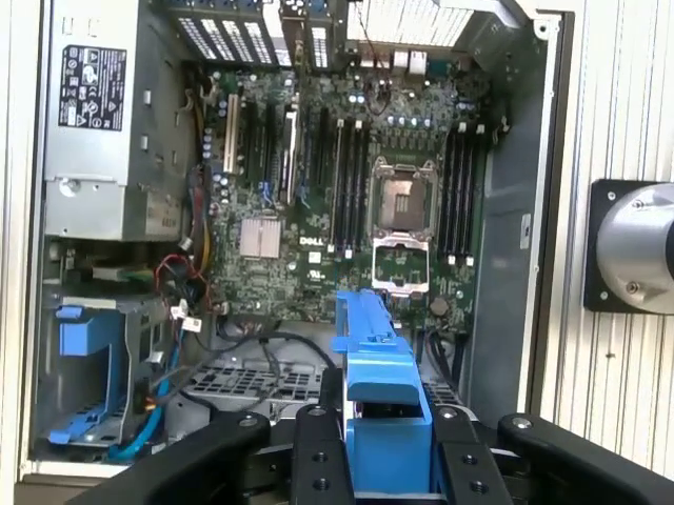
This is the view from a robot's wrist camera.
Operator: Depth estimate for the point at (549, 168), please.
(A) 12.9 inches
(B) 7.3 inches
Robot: (A) 12.9 inches
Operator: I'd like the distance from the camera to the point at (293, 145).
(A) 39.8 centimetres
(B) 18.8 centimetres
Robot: (A) 39.8 centimetres
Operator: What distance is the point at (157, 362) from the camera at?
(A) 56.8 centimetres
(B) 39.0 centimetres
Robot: (B) 39.0 centimetres
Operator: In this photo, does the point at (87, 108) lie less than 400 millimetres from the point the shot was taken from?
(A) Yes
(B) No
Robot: (A) Yes
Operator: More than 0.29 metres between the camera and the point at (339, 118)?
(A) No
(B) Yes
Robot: (B) Yes
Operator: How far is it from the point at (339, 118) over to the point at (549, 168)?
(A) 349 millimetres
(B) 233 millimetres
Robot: (B) 233 millimetres
